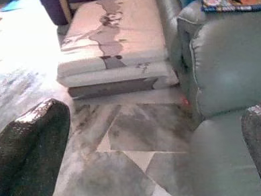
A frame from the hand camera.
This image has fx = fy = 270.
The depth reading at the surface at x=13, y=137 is 2.8 in.
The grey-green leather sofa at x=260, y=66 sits 23.4 in from the camera.
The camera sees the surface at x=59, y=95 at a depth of 59.9 in.
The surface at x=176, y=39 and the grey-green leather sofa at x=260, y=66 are 17.5 in apart.
